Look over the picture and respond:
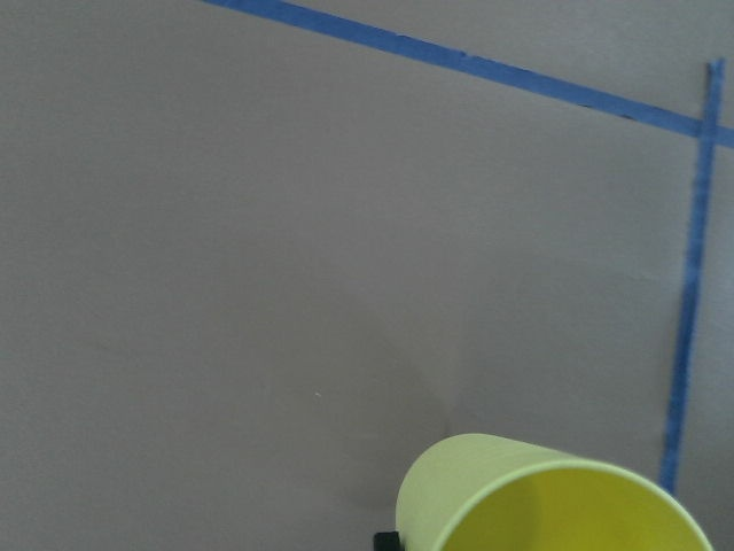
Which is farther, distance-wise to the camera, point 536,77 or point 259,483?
point 536,77

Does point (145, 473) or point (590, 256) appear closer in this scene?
point (145, 473)

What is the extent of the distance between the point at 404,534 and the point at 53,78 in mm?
223

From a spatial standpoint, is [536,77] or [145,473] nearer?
[145,473]

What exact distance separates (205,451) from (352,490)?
67 mm

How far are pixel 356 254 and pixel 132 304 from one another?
0.318ft

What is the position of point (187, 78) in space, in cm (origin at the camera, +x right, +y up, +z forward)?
(-7.7, 8.5, 22.7)

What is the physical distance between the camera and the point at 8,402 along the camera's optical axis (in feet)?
0.68

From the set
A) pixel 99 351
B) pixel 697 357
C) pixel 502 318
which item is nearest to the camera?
pixel 99 351

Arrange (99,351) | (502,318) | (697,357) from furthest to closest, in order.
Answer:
(697,357) → (502,318) → (99,351)

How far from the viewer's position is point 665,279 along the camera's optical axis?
277 mm

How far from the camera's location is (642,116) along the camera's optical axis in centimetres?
27.6

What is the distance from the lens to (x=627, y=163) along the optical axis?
0.27 meters

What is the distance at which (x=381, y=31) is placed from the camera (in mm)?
247

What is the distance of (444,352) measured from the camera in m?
0.25

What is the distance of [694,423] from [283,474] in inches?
8.38

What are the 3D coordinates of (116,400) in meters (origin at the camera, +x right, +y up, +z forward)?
(-0.102, -0.050, 0.218)

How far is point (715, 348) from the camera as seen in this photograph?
281 mm

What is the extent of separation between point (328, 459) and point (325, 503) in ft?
0.06

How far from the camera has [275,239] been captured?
0.23 metres

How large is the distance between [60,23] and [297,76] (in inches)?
3.85

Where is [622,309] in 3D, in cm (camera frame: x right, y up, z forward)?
(13.0, -1.6, 27.2)

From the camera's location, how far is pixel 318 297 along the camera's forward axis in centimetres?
23.7
